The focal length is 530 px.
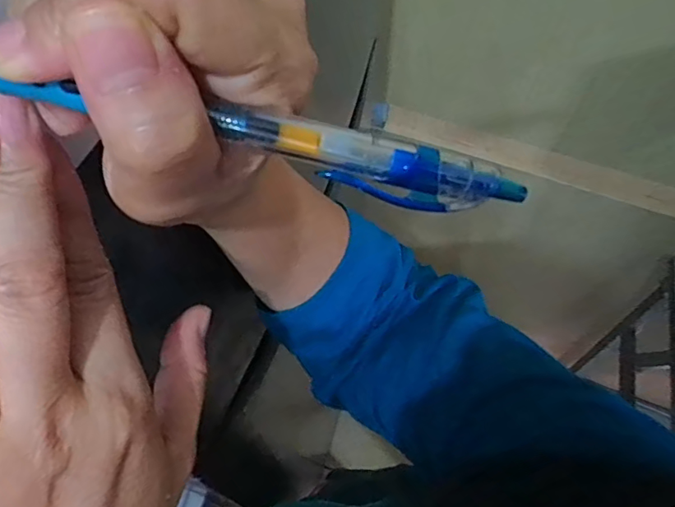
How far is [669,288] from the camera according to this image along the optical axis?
0.911m

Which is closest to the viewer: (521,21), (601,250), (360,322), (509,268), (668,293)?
(360,322)

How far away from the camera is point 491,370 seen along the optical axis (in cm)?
29.9

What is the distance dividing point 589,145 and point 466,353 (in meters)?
0.885

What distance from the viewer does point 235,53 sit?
11.0cm

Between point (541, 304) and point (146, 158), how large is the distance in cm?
132.3

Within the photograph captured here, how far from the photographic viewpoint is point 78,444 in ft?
0.491

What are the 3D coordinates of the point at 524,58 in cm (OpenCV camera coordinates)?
(32.3, -33.8, 89.9)

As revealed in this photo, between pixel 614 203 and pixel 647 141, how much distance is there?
122 mm

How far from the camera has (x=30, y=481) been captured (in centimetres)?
14.3

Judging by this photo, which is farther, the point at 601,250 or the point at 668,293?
the point at 601,250

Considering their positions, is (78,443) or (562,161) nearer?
(78,443)

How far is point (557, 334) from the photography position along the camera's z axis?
4.429 ft

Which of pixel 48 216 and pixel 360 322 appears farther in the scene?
pixel 360 322

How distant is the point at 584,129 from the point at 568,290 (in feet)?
1.362

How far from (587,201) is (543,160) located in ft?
0.417

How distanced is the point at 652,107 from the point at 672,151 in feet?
0.413

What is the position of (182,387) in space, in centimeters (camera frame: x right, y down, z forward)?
(-5.8, 5.0, 20.1)

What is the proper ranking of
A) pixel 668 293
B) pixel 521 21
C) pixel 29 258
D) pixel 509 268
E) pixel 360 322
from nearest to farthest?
pixel 29 258 → pixel 360 322 → pixel 521 21 → pixel 668 293 → pixel 509 268

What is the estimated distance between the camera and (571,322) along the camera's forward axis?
4.264 ft

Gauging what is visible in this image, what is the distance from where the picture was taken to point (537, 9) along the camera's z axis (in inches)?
30.15

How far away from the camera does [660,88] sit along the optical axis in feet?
2.478

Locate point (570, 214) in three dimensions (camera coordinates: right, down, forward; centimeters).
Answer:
(47.0, -7.8, 103.9)
